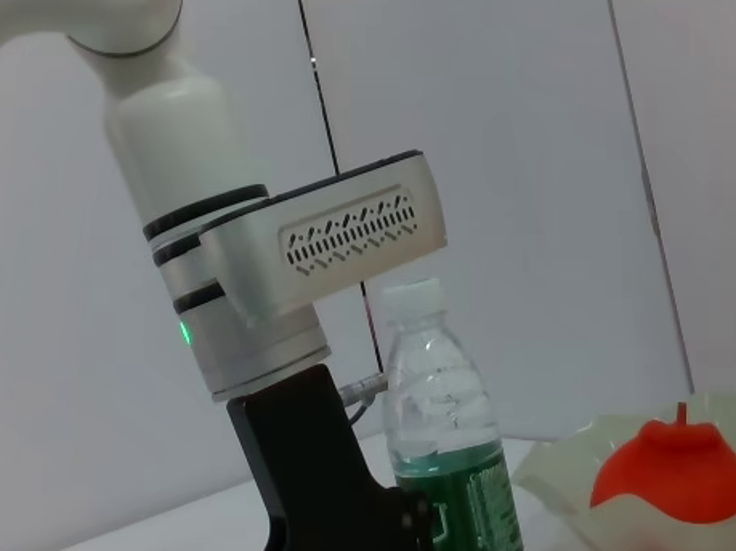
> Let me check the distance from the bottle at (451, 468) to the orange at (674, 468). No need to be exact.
About 116 mm.
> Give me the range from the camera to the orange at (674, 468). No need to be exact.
About 500 mm.
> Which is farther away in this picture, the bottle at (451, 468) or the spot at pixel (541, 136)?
The spot at pixel (541, 136).
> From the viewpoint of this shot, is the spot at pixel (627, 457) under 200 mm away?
No.
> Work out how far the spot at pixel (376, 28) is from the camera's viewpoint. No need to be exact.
About 907 mm.
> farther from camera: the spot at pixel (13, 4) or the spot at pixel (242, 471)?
The spot at pixel (242, 471).
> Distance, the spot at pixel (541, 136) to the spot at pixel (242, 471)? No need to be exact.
About 436 mm.
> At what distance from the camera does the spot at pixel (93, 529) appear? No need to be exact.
About 878 mm.
